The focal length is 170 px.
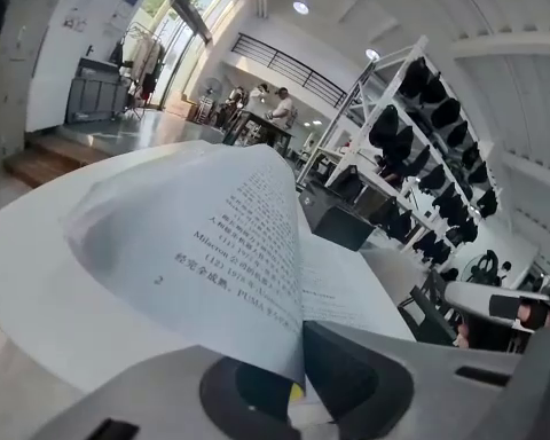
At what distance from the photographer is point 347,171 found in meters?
0.91

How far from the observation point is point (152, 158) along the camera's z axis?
1.099 ft

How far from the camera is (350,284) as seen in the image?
0.841ft

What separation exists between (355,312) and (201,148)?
644 millimetres

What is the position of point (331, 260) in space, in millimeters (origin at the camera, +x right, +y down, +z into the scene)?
(104, 75, 301)

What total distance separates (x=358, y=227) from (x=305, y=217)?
0.456 feet

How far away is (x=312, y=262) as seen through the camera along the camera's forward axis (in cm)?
25.9

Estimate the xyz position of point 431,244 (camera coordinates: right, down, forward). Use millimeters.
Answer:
(1385, 193, 1170)

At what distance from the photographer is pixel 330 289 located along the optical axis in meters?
0.22

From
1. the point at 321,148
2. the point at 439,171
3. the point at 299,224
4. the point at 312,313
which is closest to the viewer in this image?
the point at 312,313

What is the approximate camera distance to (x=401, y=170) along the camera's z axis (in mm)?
911

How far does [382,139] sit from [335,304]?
963 mm

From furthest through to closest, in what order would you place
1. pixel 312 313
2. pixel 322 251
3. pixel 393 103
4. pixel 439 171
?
pixel 439 171 > pixel 393 103 > pixel 322 251 > pixel 312 313

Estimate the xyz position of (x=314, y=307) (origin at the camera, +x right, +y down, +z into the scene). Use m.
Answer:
(0.042, 0.096, 0.172)

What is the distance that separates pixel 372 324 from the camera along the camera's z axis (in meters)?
0.19

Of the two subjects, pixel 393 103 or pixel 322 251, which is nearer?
pixel 322 251

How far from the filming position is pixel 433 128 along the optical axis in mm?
920

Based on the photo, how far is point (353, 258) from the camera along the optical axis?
0.36m

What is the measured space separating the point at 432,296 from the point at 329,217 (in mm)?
1980

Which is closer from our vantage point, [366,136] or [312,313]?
[312,313]

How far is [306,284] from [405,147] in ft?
3.44

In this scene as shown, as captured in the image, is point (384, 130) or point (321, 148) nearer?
point (384, 130)

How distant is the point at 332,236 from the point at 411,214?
1204 mm
